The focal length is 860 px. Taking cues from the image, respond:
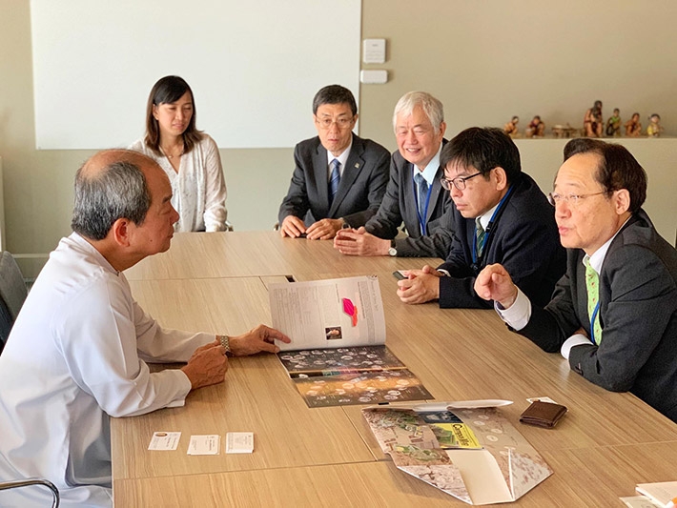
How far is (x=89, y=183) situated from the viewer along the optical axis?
83.7 inches

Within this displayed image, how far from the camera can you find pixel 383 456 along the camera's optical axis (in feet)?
5.99

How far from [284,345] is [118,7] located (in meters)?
4.15

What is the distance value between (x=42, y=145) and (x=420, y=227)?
313cm

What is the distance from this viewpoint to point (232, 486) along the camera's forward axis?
5.55 ft

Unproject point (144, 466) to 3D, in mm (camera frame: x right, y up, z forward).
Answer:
(-400, -439, 1766)

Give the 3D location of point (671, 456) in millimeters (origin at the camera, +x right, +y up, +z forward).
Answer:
(731, -444, 1878)

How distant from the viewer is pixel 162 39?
600 cm

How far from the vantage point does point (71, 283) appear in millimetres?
2045

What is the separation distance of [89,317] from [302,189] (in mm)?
3104

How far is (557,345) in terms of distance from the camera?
2.52 m

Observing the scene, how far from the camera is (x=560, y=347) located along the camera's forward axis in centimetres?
253

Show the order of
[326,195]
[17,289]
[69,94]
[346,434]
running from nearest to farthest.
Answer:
[346,434] → [17,289] → [326,195] → [69,94]

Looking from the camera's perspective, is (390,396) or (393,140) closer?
(390,396)

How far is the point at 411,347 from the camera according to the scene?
2.57 metres

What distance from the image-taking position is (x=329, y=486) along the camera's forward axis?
1.70 metres

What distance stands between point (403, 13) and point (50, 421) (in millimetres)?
4840

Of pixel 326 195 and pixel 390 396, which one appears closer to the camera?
pixel 390 396

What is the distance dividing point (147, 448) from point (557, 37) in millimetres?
5526

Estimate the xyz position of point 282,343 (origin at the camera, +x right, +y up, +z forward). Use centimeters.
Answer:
(-16, -26, 251)

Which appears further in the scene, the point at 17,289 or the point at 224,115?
the point at 224,115

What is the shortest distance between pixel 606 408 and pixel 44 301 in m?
1.40

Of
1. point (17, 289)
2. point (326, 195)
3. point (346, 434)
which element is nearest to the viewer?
point (346, 434)
